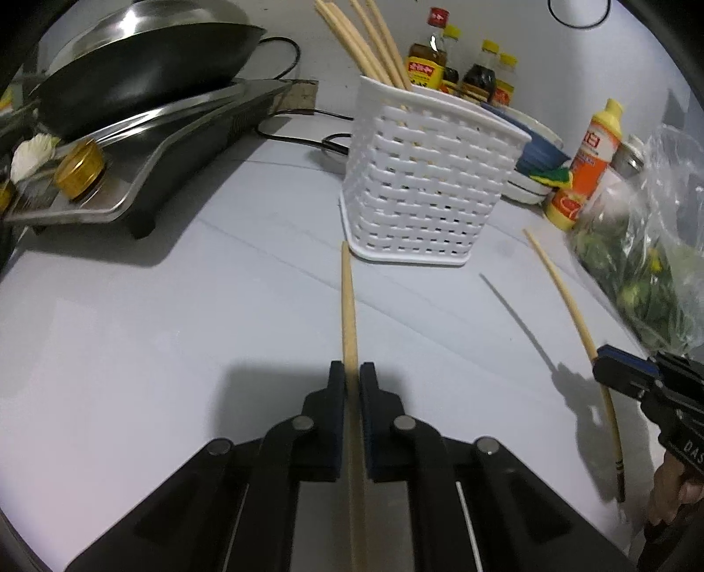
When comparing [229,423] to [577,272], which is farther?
[577,272]

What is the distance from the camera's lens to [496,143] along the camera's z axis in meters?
0.118

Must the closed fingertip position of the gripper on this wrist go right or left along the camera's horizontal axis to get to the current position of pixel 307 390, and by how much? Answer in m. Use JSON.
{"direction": "left", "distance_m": 0.020}

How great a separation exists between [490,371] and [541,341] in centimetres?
6.6

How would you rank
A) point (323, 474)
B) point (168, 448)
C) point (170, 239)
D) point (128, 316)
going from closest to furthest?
1. point (323, 474)
2. point (168, 448)
3. point (128, 316)
4. point (170, 239)

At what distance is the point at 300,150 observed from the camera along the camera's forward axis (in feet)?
1.000

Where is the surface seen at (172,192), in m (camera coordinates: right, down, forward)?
(-0.159, -0.097, 0.193)

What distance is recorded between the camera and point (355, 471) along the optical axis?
103mm

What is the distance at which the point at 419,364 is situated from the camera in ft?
0.472

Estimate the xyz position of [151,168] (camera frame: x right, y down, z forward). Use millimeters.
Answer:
(-117, -78, 114)

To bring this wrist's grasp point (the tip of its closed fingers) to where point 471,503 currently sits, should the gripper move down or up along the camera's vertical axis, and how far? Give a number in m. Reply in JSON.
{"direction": "down", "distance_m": 0.020}

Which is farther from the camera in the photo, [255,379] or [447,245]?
[447,245]

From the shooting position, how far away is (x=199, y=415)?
107 mm

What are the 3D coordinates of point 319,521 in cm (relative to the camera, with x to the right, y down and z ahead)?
(-1.2, 9.5, 8.7)

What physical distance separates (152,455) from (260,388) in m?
0.069

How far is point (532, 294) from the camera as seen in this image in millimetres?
200

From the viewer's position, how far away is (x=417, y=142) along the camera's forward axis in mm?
120

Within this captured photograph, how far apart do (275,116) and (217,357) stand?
48.5 cm

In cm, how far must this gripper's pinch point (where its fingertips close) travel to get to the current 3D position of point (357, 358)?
1.2

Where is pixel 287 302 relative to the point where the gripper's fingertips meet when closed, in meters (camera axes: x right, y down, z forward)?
(-0.036, -0.034, 0.026)

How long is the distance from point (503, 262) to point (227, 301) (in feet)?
0.750

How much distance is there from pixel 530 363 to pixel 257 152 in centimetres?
36.1

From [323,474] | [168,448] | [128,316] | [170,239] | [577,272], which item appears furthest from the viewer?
[577,272]

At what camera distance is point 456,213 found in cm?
15.9

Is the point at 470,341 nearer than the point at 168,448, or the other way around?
the point at 168,448

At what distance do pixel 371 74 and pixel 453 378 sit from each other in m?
0.202

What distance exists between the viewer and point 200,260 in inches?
6.56
